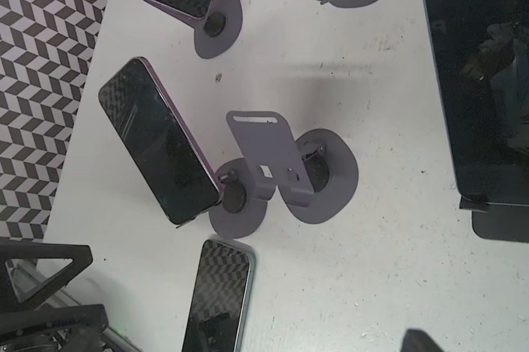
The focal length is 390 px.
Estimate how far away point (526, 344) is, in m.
0.26
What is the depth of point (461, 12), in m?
0.18
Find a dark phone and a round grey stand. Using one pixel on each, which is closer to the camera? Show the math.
Dark phone: pixel (134, 100), depth ≈ 36.7 cm
Round grey stand: pixel (215, 35), depth ≈ 49.6 cm
Depths: 36.7 < 49.6
Closer: dark phone
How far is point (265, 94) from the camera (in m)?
0.43
